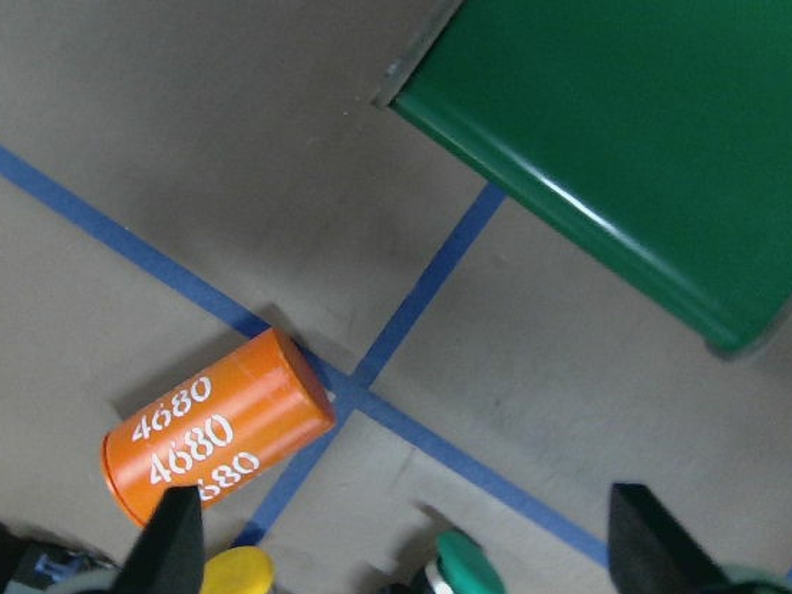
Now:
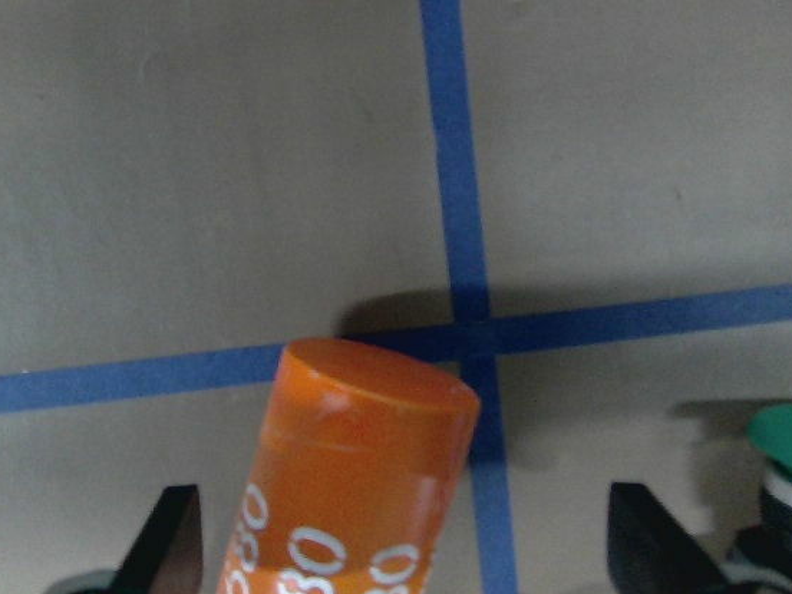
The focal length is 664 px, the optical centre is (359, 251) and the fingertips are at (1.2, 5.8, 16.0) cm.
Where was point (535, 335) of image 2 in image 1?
[381, 413]
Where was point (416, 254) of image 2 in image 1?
[358, 331]
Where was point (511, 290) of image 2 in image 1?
[387, 384]
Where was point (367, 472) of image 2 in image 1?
[267, 413]
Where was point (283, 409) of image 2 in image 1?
[249, 355]
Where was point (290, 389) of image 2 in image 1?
[261, 350]
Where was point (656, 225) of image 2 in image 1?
[476, 408]
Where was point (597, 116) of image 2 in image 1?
[491, 337]
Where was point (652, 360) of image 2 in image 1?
[423, 468]
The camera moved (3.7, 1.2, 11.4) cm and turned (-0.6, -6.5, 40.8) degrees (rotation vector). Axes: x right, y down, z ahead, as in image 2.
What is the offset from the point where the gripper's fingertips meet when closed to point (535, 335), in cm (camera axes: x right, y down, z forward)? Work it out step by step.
Match in image 1: (381, 413)
Lens distortion: small
Corrected for the turn = (381, 413) rotated by (0.6, 6.5, -40.8) degrees = (551, 329)
Parallax in x = 551 - 535 = 16 px
Pixels from centre = 551 - 359 = 192 px
Depth = (focal length * move right - pixels from centre * move ahead) / parallax = (664 * 3.7 - 192 * 11.4) / 16 = (2456.8 - 2188.8) / 16 = 268 / 16 = 16.8 cm
Right of the camera = (x - centre x) * depth / focal length = (535 - 359) * 16.8 / 664 = 4.5 cm
Down from the camera = (y - centre y) * depth / focal length = (335 - 251) * 16.8 / 664 = 2.1 cm
Offset = (right, down, depth) - fingertips = (4.5, 2.1, 16.8) - (1.2, 5.8, 16.0) = (3.3, -3.7, 0.8) cm
Is that point where the fingertips would close? no
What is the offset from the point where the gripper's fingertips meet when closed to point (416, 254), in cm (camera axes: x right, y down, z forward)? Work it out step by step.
Match in image 1: (358, 331)
Lens distortion: small
Corrected for the turn = (358, 331) rotated by (0.6, 6.5, -40.8) degrees = (478, 280)
Parallax in x = 478 - 416 = 62 px
Pixels from centre = 478 - 359 = 119 px
Depth = (focal length * move right - pixels from centre * move ahead) / parallax = (664 * 3.7 - 119 * 11.4) / 62 = (2456.8 - 1356.6) / 62 = 1100.2 / 62 = 17.7 cm
Right of the camera = (x - centre x) * depth / focal length = (416 - 359) * 17.7 / 664 = 1.5 cm
Down from the camera = (y - centre y) * depth / focal length = (254 - 251) * 17.7 / 664 = 0.1 cm
Offset = (right, down, depth) - fingertips = (1.5, 0.1, 17.7) - (1.2, 5.8, 16.0) = (0.3, -5.7, 1.7) cm
Is that point where the fingertips would close? no
